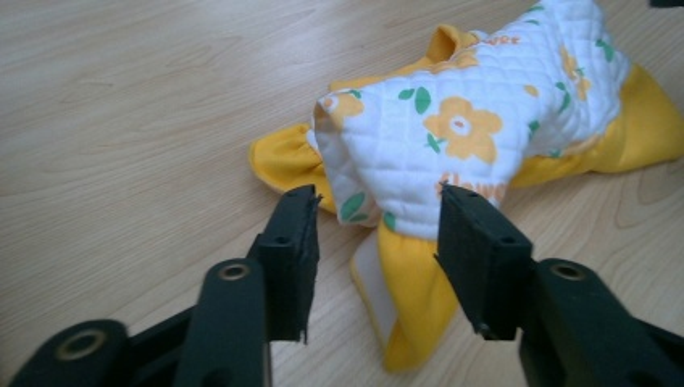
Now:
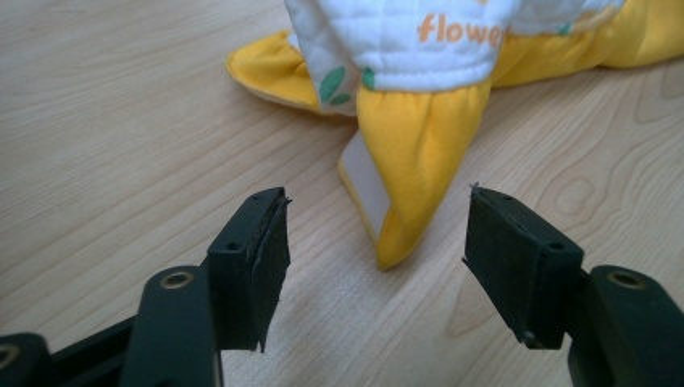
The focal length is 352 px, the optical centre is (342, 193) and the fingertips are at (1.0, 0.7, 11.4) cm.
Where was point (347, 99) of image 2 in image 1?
[365, 217]
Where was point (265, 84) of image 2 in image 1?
[284, 181]
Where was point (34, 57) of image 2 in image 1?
[64, 131]
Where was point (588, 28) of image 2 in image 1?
[576, 152]
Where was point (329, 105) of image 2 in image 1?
[349, 222]
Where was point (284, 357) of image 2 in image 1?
out of view
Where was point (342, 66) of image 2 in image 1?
[363, 192]
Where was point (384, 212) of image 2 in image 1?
[393, 321]
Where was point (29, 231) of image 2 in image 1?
[58, 320]
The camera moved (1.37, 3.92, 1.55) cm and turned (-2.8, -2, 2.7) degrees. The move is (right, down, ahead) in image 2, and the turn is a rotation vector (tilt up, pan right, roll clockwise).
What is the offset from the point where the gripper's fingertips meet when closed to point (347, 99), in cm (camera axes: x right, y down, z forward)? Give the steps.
Match in image 1: (365, 217)
Lens distortion: small
With the camera's turn undone = (365, 217) rotated by (2.8, 2, -2.7) degrees = (378, 198)
Shift in y = 198 - 99 = 99 px
Pixels from centre = 198 - 193 = 5 px
Depth = (focal length * move down - pixels from centre * move ahead) / shift = (352 * 3.92 - 5 * 1.55) / 99 = (1379.84 - 7.75) / 99 = 1372.09 / 99 = 13.9 cm
Right of the camera = (x - centre x) * depth / focal length = (347 - 342) * 13.9 / 352 = 0.2 cm
Down from the camera = (y - centre y) * depth / focal length = (99 - 193) * 13.9 / 352 = -3.7 cm
From the fingertips = (right, down, depth) - fingertips = (0.2, -3.7, 13.9) - (1.0, 0.7, 11.4) = (-0.8, -4.4, 2.5) cm
Would closing now pinch that exact spot? no
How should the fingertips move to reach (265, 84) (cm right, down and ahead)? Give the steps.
Match in image 1: (284, 181)
Lens distortion: small
With the camera's turn undone = (284, 181) rotated by (2.8, 2, -2.7) degrees = (296, 166)
Shift in y = 166 - 84 = 82 px
Pixels from centre = 166 - 193 = -27 px
Depth = (focal length * move down - pixels from centre * move ahead) / shift = (352 * 3.92 - (-27) * 1.55) / 82 = (1379.84 - (-41.85)) / 82 = 1421.69 / 82 = 17.3 cm
Right of the camera = (x - centre x) * depth / focal length = (265 - 342) * 17.3 / 352 = -3.8 cm
Down from the camera = (y - centre y) * depth / focal length = (84 - 193) * 17.3 / 352 = -5.4 cm
From the fingertips = (right, down, depth) - fingertips = (-3.8, -5.4, 17.3) - (1.0, 0.7, 11.4) = (-4.8, -6.1, 5.9) cm
Would closing now pinch that exact spot? no
